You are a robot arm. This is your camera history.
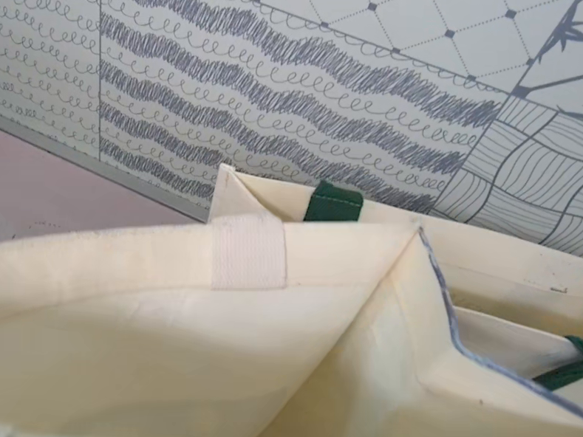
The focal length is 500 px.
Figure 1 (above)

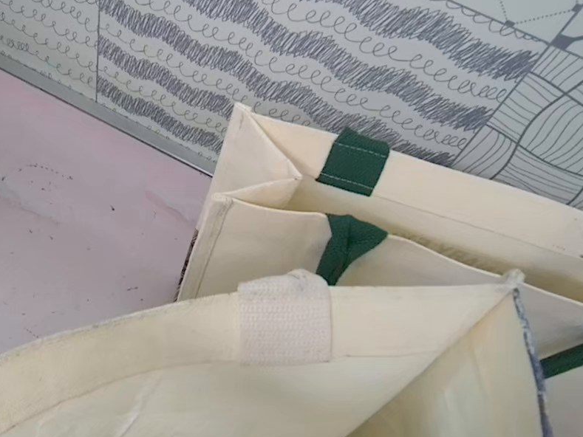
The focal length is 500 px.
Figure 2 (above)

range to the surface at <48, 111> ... 23 inches
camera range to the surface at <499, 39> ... 18 inches
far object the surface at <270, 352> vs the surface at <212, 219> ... the surface at <212, 219>
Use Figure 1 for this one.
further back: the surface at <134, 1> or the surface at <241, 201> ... the surface at <134, 1>
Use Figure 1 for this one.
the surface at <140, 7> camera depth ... 20 inches
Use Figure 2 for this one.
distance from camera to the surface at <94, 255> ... 19 inches
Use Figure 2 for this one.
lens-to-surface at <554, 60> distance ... 18 inches
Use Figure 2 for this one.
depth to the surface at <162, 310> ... 7 inches
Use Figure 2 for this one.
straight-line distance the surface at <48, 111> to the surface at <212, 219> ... 16 inches
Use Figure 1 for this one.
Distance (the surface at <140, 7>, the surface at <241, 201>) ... 11 inches
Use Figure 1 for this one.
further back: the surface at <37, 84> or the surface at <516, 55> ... the surface at <37, 84>
